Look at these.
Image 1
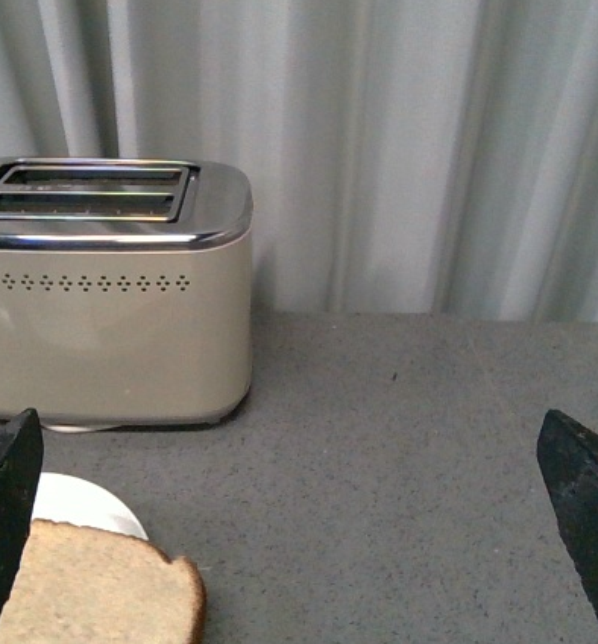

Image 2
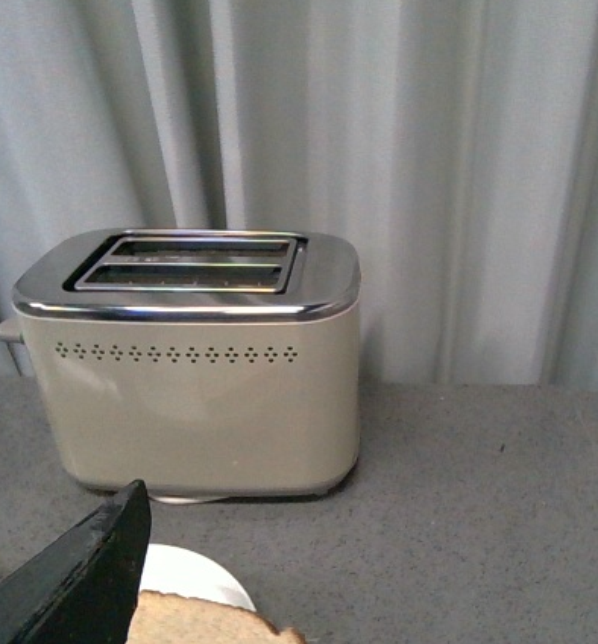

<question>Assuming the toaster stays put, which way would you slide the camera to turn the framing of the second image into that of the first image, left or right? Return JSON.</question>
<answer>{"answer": "right"}</answer>
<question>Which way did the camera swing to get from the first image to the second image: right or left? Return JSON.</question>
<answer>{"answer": "left"}</answer>
